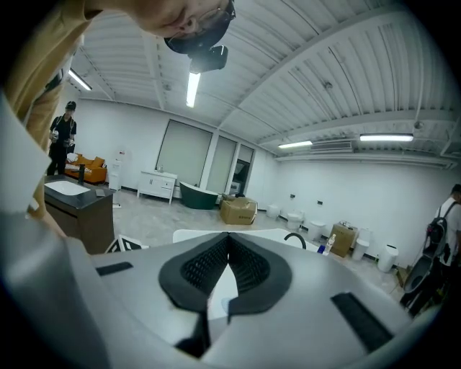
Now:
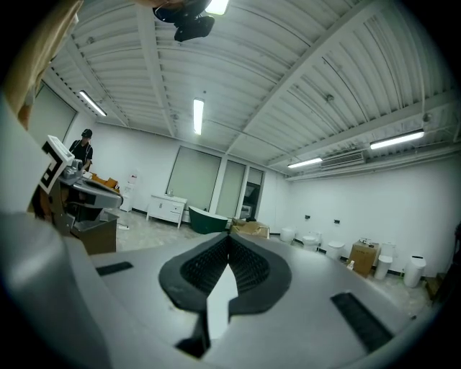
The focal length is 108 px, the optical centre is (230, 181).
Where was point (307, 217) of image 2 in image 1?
[292, 196]
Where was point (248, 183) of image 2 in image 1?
[239, 160]
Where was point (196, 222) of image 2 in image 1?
[187, 197]
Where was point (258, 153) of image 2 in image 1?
[251, 130]
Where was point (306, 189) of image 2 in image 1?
[294, 169]
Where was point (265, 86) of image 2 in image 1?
[266, 64]
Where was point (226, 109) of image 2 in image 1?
[223, 83]
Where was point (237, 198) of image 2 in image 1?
[227, 175]
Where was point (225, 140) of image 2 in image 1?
[218, 115]
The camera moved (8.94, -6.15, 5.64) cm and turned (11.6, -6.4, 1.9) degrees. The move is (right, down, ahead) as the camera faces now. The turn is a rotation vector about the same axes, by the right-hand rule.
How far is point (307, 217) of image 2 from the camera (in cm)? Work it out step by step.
In image 1: (292, 196)
Lens distortion: too large to triangulate
Estimated depth ≈ 334.6 cm
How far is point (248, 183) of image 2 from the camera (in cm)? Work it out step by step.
In image 1: (239, 160)
Lens distortion: small
Without the rotation = (239, 160) rotated by (-11.6, 6.4, -1.9) degrees = (251, 182)
Parallax in x = 251 - 248 = 3 px, too small to triangulate
Estimated depth ≈ 416.6 cm
